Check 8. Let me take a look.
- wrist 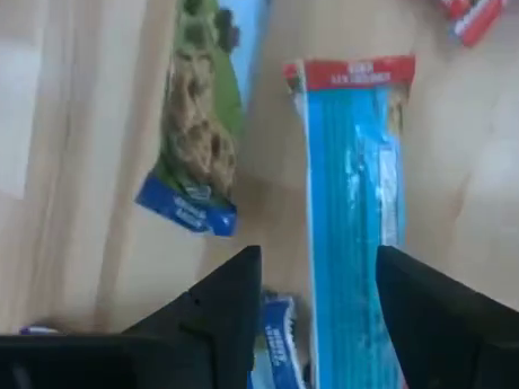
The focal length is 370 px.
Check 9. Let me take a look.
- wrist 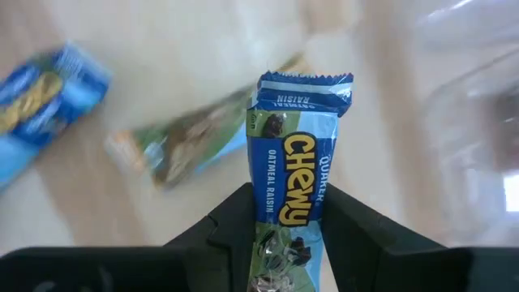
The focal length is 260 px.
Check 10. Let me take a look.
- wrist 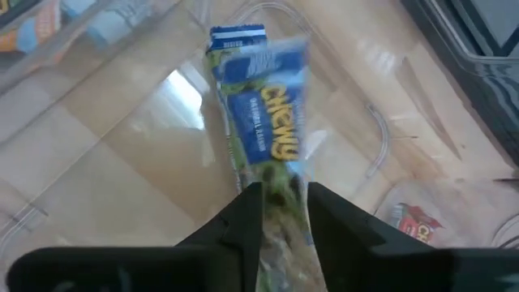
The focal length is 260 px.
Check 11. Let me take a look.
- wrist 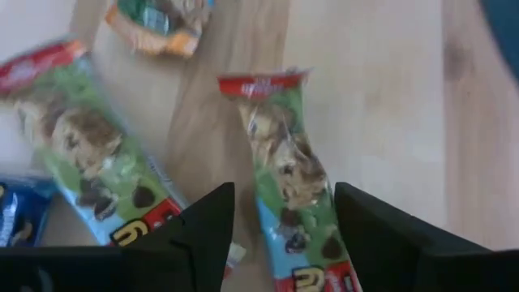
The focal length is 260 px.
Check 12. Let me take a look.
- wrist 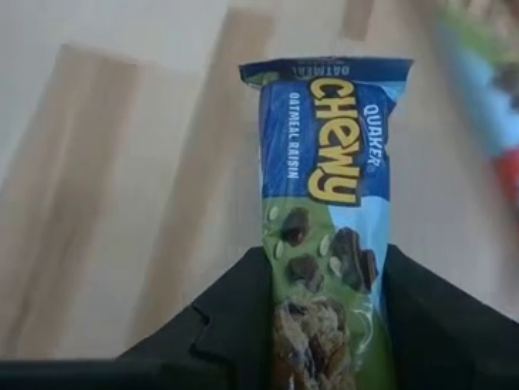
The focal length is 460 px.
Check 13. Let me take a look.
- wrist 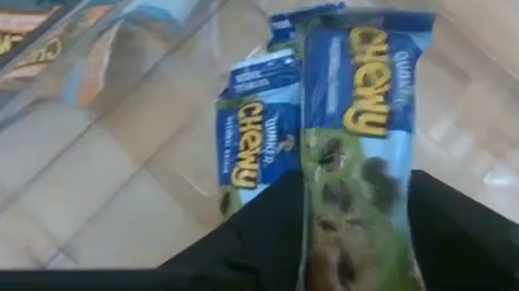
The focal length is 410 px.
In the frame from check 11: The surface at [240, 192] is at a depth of 11.6cm.
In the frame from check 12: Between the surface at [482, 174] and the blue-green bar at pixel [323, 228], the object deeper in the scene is the surface at [482, 174].
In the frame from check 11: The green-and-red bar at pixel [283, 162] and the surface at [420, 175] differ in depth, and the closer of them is the green-and-red bar at pixel [283, 162].
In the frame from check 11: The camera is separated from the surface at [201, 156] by 11.8cm.
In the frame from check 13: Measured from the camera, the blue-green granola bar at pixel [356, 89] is 9.3cm away.
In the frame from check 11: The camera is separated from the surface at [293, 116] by 10.5cm.
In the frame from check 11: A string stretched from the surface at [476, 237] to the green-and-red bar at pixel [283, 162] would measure 10.3cm.
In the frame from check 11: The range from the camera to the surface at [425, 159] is 13.0cm.
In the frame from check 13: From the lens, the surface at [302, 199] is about 9.1cm away.
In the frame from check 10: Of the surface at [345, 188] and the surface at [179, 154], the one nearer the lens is the surface at [179, 154].
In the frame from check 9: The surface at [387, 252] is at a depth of 5.6cm.
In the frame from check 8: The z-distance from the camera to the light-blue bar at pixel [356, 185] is 11.5cm.
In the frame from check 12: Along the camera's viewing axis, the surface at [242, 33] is 14.4cm out.
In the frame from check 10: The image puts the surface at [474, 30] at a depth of 21.1cm.
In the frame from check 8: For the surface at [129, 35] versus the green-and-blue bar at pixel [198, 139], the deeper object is the surface at [129, 35].
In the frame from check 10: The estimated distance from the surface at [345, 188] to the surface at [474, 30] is 16.8cm.
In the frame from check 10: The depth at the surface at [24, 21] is 11.7cm.
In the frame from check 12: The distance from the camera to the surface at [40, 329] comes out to 11.8cm.
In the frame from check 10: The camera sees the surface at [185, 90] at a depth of 15.7cm.
